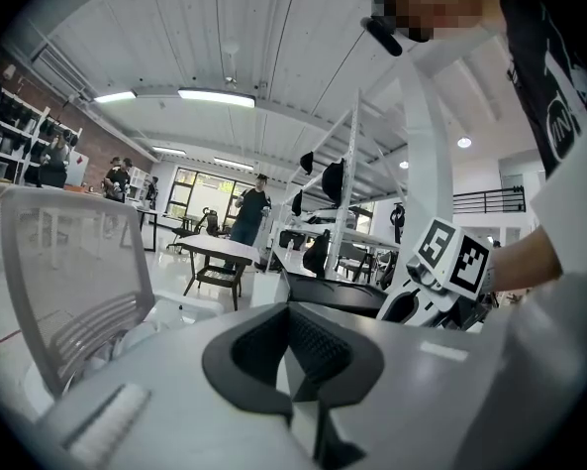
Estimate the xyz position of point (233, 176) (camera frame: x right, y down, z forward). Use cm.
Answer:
(-189.2, -185.1, 427.7)

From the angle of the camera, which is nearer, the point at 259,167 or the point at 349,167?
the point at 349,167

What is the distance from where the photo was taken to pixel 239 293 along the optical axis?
1881 mm

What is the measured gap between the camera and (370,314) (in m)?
0.24

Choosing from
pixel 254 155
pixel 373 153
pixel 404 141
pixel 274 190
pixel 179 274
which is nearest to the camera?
pixel 404 141

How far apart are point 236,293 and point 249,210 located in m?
1.28

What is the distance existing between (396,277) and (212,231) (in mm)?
4938

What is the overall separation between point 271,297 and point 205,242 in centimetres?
120.7

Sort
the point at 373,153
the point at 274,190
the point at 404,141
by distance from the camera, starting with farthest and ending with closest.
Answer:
the point at 274,190 → the point at 373,153 → the point at 404,141

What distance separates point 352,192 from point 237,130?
3.01m

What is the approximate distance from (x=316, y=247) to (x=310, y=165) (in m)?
1.04

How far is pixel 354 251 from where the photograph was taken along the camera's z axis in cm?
167.2

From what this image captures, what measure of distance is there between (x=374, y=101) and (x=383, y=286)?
6.746 feet

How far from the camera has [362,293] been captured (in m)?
0.33

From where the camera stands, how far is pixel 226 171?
4.23m

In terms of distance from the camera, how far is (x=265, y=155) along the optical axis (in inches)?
148.42

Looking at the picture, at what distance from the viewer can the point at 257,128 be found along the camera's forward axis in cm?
264.6

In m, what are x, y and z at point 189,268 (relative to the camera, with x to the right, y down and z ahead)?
(-1.798, 0.595, 2.247)

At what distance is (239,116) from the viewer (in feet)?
7.59

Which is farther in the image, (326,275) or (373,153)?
(373,153)

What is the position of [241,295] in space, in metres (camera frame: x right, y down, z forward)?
(-0.709, 0.838, 1.895)

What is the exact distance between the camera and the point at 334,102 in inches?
67.18

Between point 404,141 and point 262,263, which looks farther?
point 262,263
